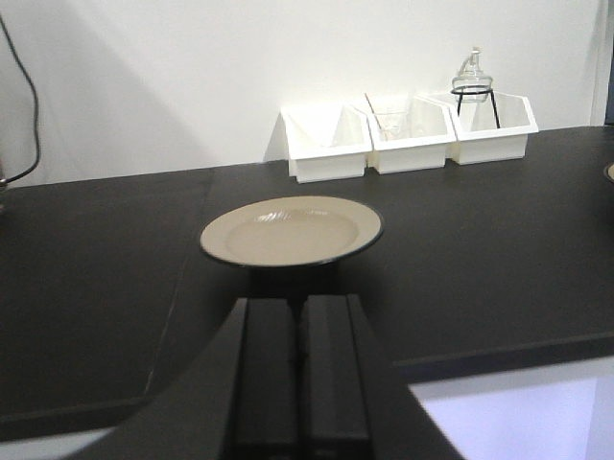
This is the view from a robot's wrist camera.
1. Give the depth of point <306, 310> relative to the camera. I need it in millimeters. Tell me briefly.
In this image, the depth of point <306, 310> is roughly 110 millimetres.
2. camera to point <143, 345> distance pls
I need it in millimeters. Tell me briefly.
Point <143, 345> appears at a camera distance of 453 millimetres.
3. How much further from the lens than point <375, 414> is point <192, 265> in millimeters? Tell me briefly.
Measured from the camera, point <192, 265> sits behind point <375, 414> by 527 millimetres.
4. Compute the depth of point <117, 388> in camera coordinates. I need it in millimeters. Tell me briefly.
From where the picture was taken, point <117, 388> is about 400 millimetres away.
